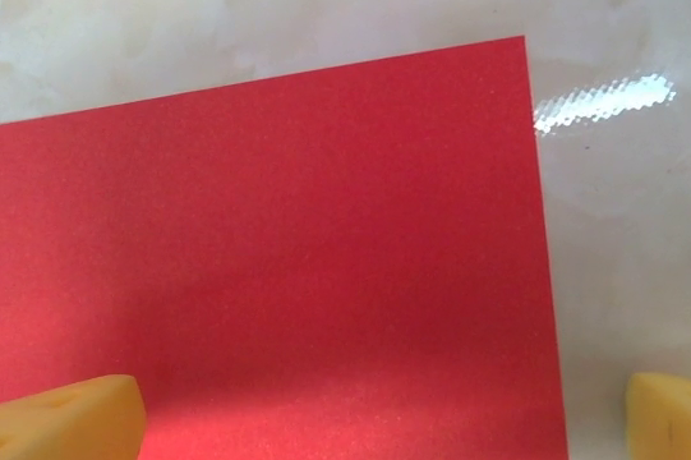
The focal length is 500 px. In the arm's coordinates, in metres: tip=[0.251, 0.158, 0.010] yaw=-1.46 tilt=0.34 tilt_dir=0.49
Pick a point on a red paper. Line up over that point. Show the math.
Red paper: at (308, 258)
Going straight down, the gripper lands at: (384, 387)
Error right in the image ≈ -0.014 m
Error up in the image ≈ 0.026 m
Image right, in the arm's axes = (cos(yaw), sin(yaw)) = (cos(-1.46), sin(-1.46)) = (0.111, -0.994)
Image up, in the arm's axes = (-sin(yaw), cos(yaw)) = (0.994, 0.111)
Move = error right × image right + error up × image up = -0.014 × (0.111, -0.994) + 0.026 × (0.994, 0.111) = (0.024, 0.017) m
Target = tip + move = (0.251, 0.158) + (0.024, 0.017) = (0.275, 0.175) m
Length of the move = √(0.024² + 0.017²) = 0.029 m
Lined up to begin with (within 0.02 m)? 0.029 ≥ 0.02, so no
